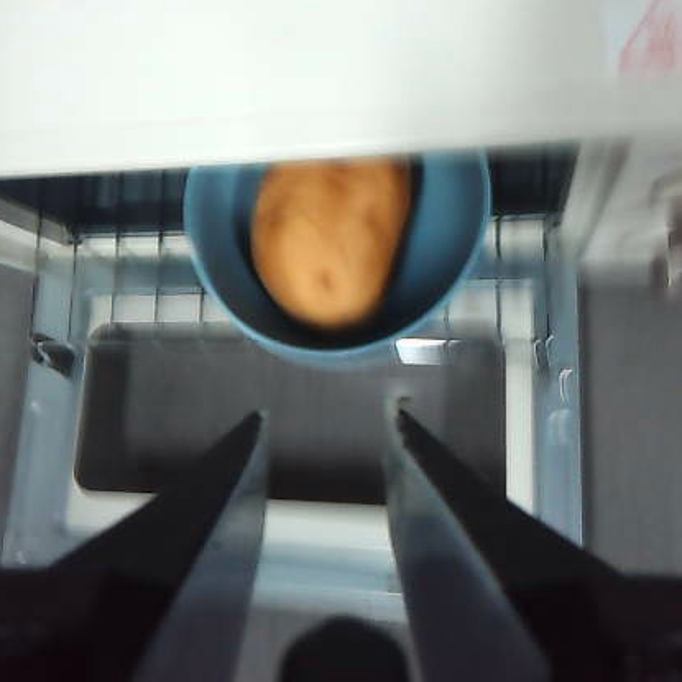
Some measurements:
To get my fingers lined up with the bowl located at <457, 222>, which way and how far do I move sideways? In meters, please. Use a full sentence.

The left/right gap between the gripper fingers and the bowl located at <457, 222> measures 0.050 m right.

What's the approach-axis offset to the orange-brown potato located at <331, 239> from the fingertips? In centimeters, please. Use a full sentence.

The forward distance from the fingertips along the gripper's pointing direction to the orange-brown potato located at <331, 239> is 16.1 cm.

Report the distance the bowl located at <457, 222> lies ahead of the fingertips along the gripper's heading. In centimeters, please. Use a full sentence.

The axial distance from the jaws to the bowl located at <457, 222> is 17.3 cm.

